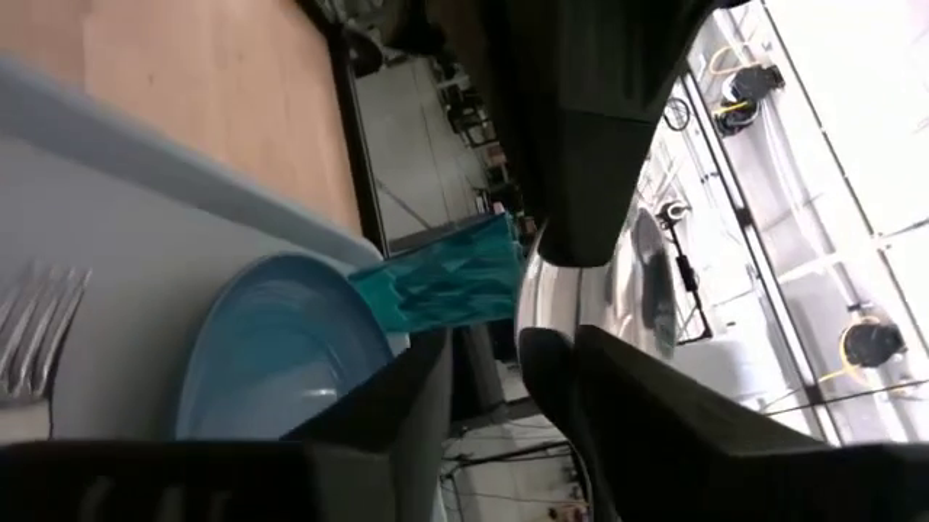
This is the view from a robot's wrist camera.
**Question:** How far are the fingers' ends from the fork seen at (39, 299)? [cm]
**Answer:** 17.5 centimeters

